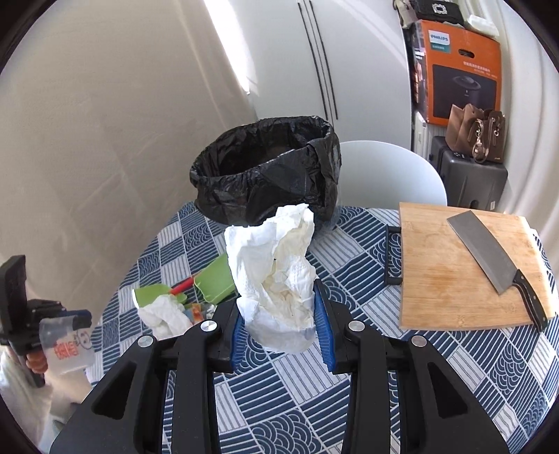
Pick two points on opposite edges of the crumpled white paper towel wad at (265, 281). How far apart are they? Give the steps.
Real size ≈ 4.0 cm
Endpoints: (235, 284), (317, 277)
Apparent size = √((317 − 235)² + (284 − 277)²) = 82 px
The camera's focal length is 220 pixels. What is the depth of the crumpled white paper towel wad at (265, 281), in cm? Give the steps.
Distance from the camera = focal length × real size / apparent size = 220 × 4.0 / 82 = 10.7 cm
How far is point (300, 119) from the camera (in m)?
0.372
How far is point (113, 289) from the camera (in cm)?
56.0
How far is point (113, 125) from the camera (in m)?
0.498
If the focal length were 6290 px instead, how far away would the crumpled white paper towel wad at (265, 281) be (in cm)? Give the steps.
Distance from the camera = focal length × real size / apparent size = 6290 × 4.0 / 82 = 306.8 cm
